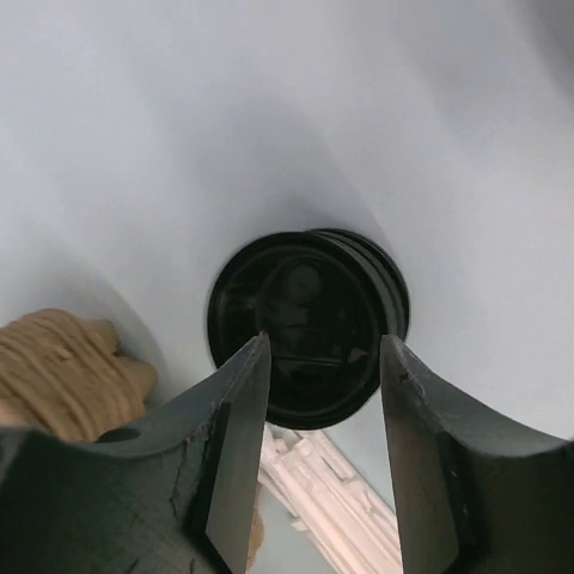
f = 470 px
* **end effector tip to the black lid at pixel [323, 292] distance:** 6.6 centimeters
